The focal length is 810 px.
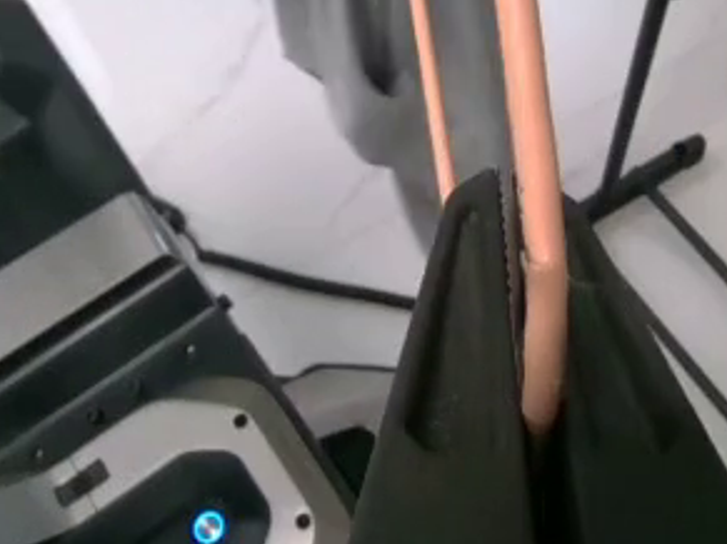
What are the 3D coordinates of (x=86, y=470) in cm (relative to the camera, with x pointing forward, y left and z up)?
(43.1, 13.9, -10.0)

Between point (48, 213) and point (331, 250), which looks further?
point (331, 250)

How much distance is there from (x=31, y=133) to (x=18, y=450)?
0.191 metres

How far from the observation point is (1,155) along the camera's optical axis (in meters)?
0.507

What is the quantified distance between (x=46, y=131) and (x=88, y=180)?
50 millimetres

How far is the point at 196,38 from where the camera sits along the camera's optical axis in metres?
1.491

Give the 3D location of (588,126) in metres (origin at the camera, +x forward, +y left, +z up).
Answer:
(1.356, -0.393, 0.254)

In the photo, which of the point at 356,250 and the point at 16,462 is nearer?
the point at 16,462

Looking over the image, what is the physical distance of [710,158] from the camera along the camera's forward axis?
1298 millimetres

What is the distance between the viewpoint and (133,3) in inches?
60.67

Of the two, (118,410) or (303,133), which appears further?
(303,133)

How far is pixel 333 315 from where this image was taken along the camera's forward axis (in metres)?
1.239

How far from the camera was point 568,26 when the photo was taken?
145.3cm

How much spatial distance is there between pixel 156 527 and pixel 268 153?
3.290 feet

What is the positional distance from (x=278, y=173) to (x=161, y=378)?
36.43 inches

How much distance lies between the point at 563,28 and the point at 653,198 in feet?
1.293

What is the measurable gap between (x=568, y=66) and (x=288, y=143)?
52.0cm

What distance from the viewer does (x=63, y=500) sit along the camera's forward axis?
42.6 centimetres

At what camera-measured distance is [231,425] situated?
428 mm

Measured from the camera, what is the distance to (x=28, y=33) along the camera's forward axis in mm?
543

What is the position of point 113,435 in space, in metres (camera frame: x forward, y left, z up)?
(0.438, 0.128, -0.084)
